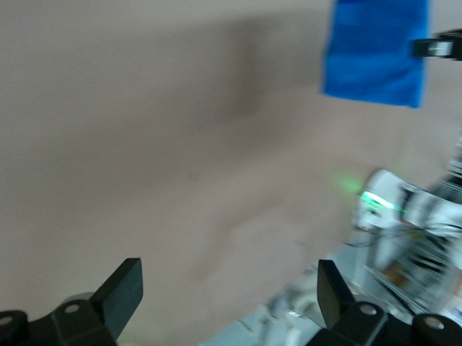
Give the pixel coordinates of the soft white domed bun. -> no soft white domed bun in view
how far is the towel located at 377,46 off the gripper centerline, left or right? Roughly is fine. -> right 8 inches
